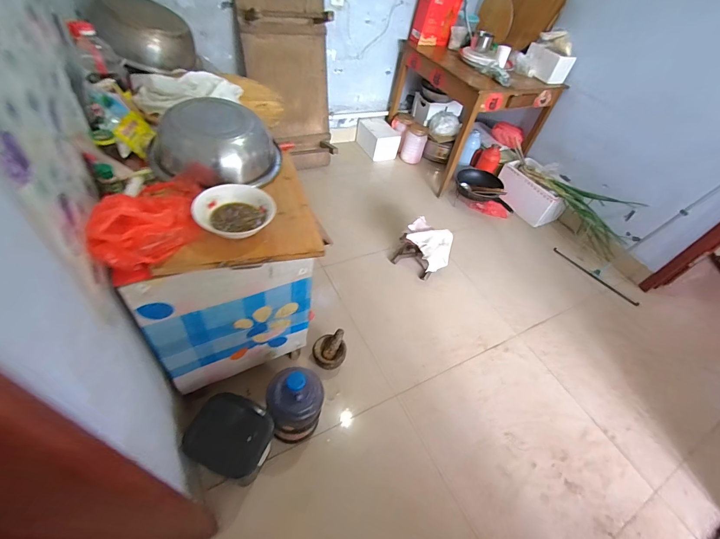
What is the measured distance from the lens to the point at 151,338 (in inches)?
33.49

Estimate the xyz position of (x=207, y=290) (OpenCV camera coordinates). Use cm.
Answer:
(-38.2, 5.4, 83.2)

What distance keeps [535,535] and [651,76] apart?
218.1 centimetres

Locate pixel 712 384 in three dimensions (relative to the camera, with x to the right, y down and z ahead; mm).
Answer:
(1647, 540, 1552)

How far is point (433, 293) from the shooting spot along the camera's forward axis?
5.657 ft

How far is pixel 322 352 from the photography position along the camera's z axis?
4.419 feet

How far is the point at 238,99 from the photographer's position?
120.6cm

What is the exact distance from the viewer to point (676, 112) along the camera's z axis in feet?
5.440

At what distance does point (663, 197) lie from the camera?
1.743 m

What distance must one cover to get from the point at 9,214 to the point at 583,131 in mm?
2560

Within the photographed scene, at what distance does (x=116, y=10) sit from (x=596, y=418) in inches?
97.38

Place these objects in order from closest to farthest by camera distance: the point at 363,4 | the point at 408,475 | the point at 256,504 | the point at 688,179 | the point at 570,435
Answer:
the point at 256,504 → the point at 408,475 → the point at 570,435 → the point at 688,179 → the point at 363,4

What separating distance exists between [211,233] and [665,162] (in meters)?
2.209

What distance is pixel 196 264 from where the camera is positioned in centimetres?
75.6

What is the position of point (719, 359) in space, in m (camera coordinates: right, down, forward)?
(1.774, 0.446, 1.639)

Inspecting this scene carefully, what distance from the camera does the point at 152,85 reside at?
3.483 ft

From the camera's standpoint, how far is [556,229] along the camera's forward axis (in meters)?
2.143

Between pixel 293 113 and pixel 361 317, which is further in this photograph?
pixel 293 113

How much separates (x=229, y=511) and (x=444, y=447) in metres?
0.766

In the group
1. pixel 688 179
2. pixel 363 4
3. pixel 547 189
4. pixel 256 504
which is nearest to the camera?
pixel 256 504

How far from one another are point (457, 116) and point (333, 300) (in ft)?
5.118

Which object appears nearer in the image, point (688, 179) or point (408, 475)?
point (408, 475)

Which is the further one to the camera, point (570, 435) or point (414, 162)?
point (414, 162)
